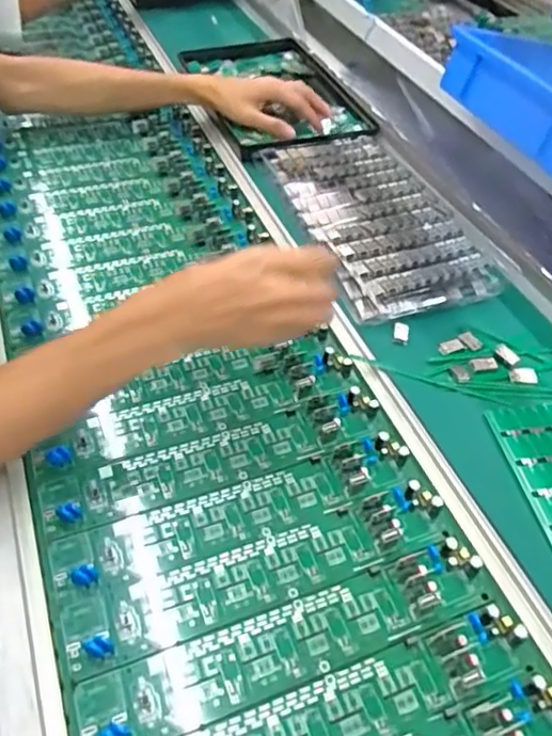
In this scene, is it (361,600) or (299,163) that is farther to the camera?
(299,163)

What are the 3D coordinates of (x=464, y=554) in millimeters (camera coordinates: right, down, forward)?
(135, 132, 476)

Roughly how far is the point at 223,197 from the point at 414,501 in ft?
1.422

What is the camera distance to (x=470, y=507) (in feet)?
1.645

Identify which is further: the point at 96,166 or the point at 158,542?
the point at 96,166

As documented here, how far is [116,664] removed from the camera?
0.415 meters

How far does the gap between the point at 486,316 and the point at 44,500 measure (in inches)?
17.21

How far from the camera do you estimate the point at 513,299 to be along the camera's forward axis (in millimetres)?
639

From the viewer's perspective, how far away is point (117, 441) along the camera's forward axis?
52.5cm

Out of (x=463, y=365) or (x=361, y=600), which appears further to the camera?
(x=463, y=365)

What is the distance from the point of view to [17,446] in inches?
17.88

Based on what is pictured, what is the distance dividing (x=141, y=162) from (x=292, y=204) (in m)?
0.218

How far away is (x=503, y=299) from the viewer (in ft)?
2.107

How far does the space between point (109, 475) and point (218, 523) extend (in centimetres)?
9.4

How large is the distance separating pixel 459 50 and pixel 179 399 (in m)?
0.596

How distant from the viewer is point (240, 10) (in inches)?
46.55

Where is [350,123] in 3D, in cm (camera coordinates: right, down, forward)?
(10.4, -34.4, 86.9)

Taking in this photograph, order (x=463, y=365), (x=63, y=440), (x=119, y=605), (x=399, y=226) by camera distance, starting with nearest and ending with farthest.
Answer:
(x=119, y=605)
(x=63, y=440)
(x=463, y=365)
(x=399, y=226)

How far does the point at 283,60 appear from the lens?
99.4 cm

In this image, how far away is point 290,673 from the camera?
1.380ft

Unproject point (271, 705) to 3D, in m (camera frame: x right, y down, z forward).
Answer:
(-0.003, 0.204, 0.409)

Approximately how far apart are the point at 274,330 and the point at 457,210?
1.152 feet

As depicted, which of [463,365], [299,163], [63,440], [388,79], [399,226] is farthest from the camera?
[388,79]
